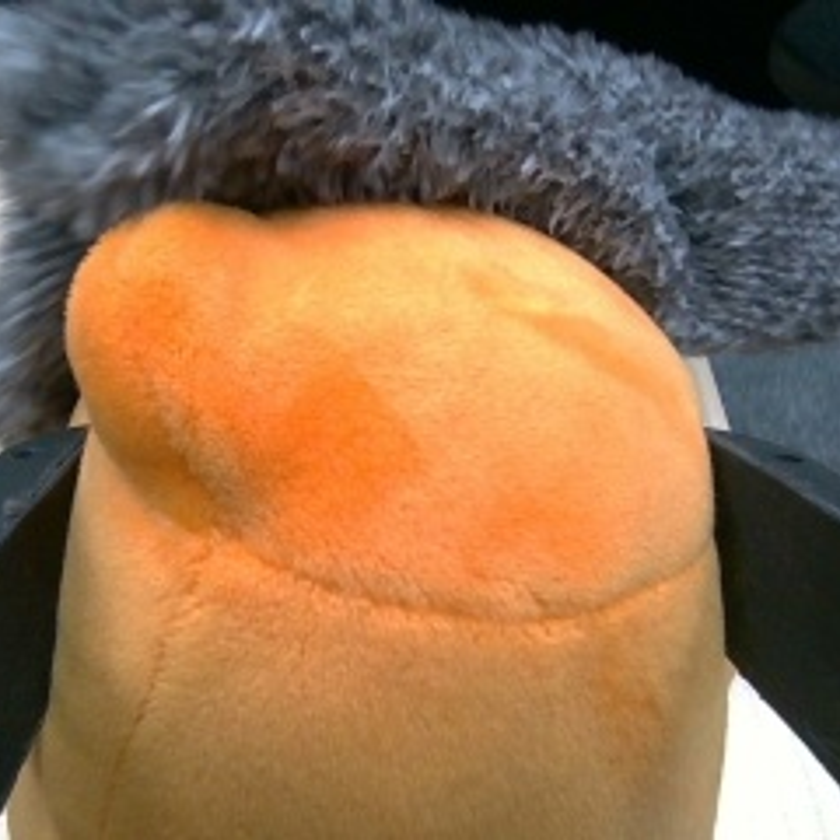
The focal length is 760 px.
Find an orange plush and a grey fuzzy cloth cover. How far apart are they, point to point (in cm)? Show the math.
Orange plush: pixel (390, 621), depth ≈ 6.4 cm
Grey fuzzy cloth cover: pixel (246, 103), depth ≈ 7.3 cm
Gap in the image plane ≈ 4.9 cm
Depth gap = 7.3 − 6.4 = 0.9 cm
Straight-line distance = √(gap in the image plane² + depth gap²) = √(4.9² + 0.9²) = 5.0 cm
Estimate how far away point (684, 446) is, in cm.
7.8
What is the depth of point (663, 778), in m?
0.071
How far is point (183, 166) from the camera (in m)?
0.074
